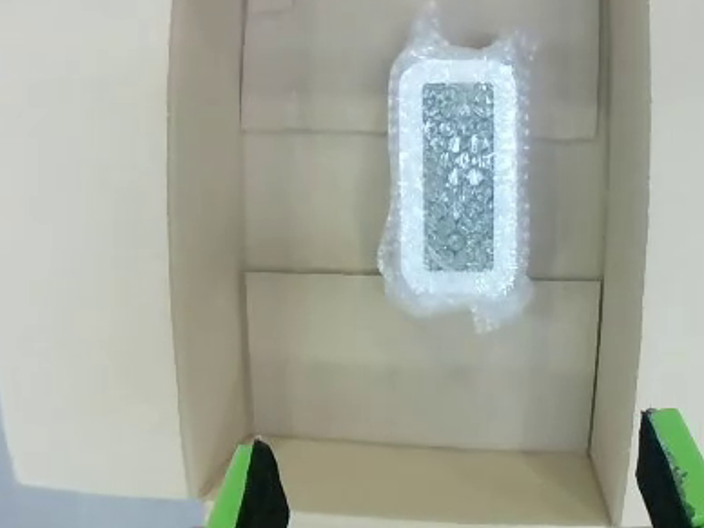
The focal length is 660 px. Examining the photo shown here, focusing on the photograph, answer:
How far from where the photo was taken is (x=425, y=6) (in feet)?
1.211

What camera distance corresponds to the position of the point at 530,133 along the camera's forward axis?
404 millimetres

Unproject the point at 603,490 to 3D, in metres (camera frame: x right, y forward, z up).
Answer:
(0.151, 0.365, -0.141)

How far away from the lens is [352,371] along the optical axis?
1.498 feet

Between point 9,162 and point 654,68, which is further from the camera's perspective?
point 9,162

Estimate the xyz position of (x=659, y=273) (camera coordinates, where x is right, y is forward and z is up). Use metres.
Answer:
(0.153, 0.304, -0.005)

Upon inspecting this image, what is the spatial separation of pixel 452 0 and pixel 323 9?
0.284ft

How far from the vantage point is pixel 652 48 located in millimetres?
287

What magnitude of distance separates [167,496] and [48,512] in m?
1.574

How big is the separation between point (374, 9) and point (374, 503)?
12.45 inches

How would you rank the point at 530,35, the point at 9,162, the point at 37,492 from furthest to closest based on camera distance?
the point at 37,492 → the point at 530,35 → the point at 9,162

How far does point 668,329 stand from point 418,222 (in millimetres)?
154

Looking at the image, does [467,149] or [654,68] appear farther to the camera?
[467,149]

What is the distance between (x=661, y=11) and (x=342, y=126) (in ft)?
0.719

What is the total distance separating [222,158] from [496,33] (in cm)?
19.6

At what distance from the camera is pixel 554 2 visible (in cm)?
38.9

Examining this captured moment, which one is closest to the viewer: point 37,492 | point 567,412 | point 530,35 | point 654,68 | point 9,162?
point 654,68

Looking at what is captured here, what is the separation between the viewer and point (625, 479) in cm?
32.7

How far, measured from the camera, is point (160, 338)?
368 mm

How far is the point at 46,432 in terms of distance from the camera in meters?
0.377

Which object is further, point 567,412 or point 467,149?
point 567,412

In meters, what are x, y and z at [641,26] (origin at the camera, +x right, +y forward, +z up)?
(0.147, 0.299, 0.123)

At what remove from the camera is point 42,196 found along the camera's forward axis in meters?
0.352
